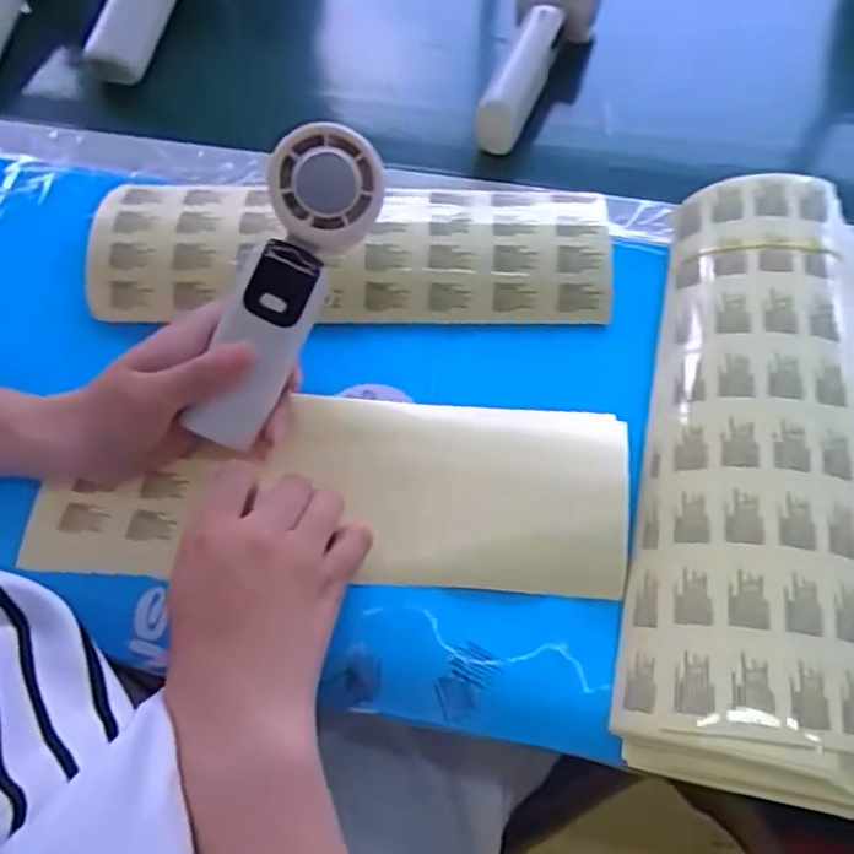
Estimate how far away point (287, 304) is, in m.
0.355
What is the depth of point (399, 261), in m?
0.424
